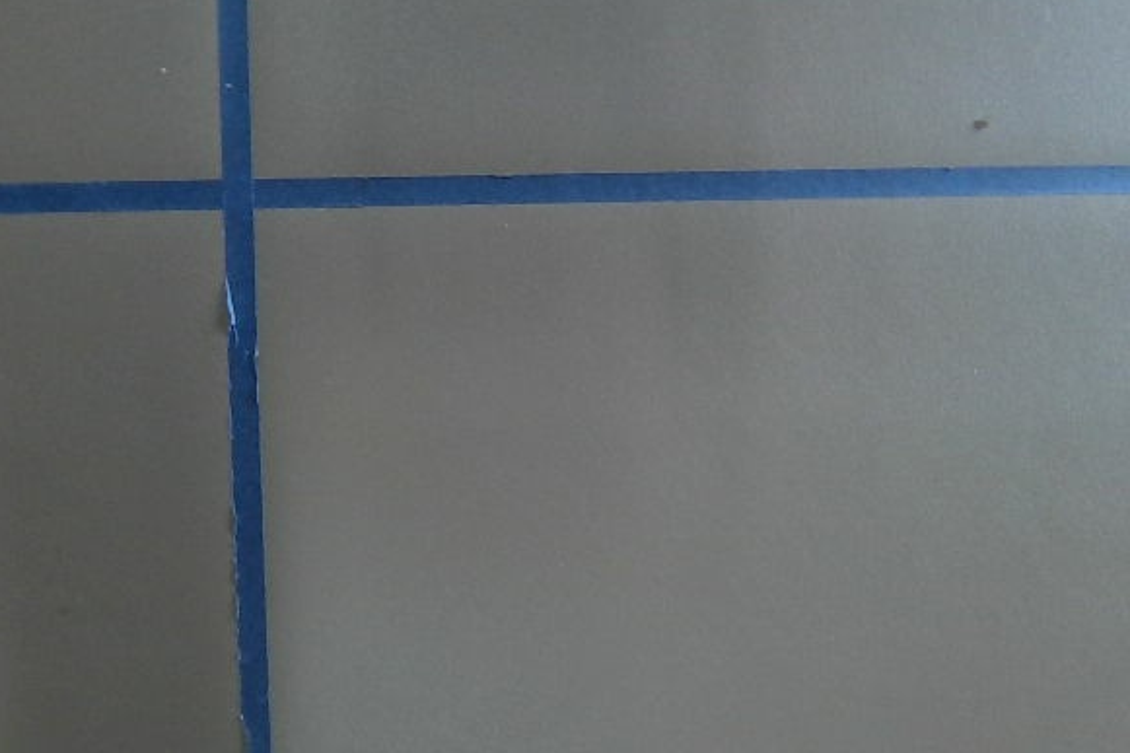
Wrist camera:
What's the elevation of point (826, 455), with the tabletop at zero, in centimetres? 0.0
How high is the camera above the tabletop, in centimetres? 31.7
